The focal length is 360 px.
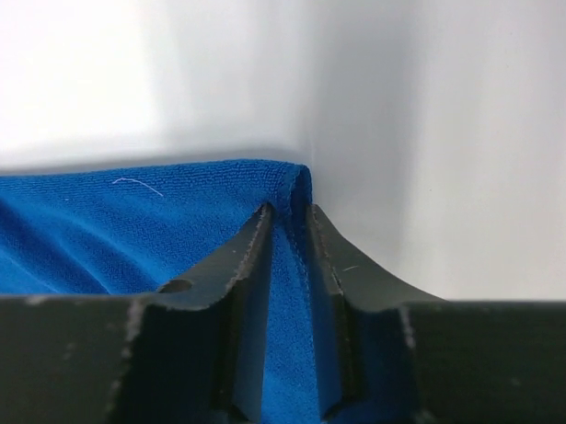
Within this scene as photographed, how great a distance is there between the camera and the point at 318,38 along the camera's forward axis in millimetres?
149

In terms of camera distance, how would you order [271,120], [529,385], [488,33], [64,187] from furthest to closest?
[64,187]
[271,120]
[488,33]
[529,385]

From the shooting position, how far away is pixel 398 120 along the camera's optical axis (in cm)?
14.6

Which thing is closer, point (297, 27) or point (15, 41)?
point (297, 27)

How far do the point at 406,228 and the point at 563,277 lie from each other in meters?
0.063

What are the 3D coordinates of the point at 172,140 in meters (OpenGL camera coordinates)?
(-0.058, 0.038, -0.185)

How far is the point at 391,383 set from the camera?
0.153 feet

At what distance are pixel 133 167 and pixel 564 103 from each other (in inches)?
8.25

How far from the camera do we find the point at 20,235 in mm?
253

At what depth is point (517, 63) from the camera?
0.421 ft

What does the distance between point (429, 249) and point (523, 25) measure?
89 millimetres

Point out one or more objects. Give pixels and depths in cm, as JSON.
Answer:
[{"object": "blue towel", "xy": [136, 231], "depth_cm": 21.8}]

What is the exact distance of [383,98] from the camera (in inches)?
5.76

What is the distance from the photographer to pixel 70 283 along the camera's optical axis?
24.8cm

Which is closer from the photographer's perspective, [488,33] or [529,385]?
[529,385]

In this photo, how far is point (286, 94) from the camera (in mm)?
160

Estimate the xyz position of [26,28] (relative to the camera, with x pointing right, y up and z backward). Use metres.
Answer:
(-0.140, 0.100, -0.193)

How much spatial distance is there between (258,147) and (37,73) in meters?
0.138
